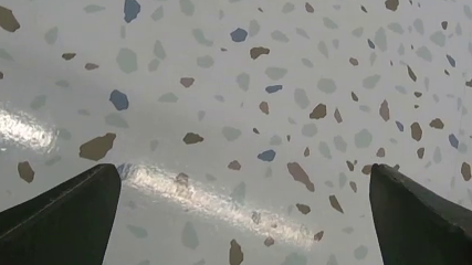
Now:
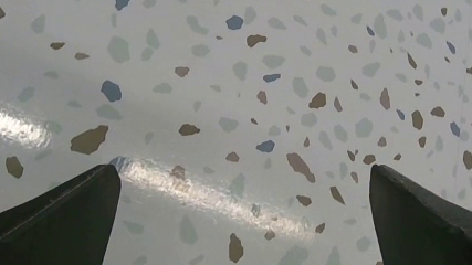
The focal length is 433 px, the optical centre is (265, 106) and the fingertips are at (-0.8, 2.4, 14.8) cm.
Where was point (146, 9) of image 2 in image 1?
[154, 21]
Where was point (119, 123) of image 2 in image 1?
[126, 131]
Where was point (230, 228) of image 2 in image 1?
[231, 234]
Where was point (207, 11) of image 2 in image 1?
[212, 24]
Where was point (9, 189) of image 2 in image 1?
[20, 192]
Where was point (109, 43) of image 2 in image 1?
[118, 54]
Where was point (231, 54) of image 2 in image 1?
[235, 66]
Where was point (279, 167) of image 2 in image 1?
[279, 175]
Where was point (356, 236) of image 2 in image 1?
[354, 245]
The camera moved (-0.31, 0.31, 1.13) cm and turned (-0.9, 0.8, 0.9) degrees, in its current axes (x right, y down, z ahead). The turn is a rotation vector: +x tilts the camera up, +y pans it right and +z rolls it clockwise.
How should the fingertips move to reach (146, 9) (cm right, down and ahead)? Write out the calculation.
Match in image 1: (154, 21)
Lens distortion: small
Corrected for the turn = (154, 21) rotated by (0.9, -0.8, -0.9) degrees = (146, 15)
Disparity in y = 15 − 9 = 6 px, too small to triangulate
Depth ≈ 32.1 cm
Right of the camera = (x − centre x) × depth ÷ focal length = (146 − 265) × 32.1 ÷ 433 = -8.8 cm
Down from the camera = (y − centre y) × depth ÷ focal length = (9 − 106) × 32.1 ÷ 433 = -7.2 cm
Offset = (right, down, depth) − fingertips = (-8.8, -7.2, 32.1) − (-0.8, 2.4, 14.8) = (-8.0, -9.6, 17.3) cm
Between the fingers? no
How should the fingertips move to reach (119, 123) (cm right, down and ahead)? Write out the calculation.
Match in image 1: (126, 131)
Lens distortion: small
Corrected for the turn = (126, 131) rotated by (0.9, -0.8, -0.9) degrees = (120, 127)
Disparity in y = 127 − 123 = 4 px, too small to triangulate
Depth ≈ 29.0 cm
Right of the camera = (x − centre x) × depth ÷ focal length = (119 − 265) × 29.0 ÷ 433 = -9.8 cm
Down from the camera = (y − centre y) × depth ÷ focal length = (123 − 106) × 29.0 ÷ 433 = 1.1 cm
Offset = (right, down, depth) − fingertips = (-9.8, 1.1, 29.0) − (-0.8, 2.4, 14.8) = (-9.0, -1.3, 14.2) cm
Between the fingers? no
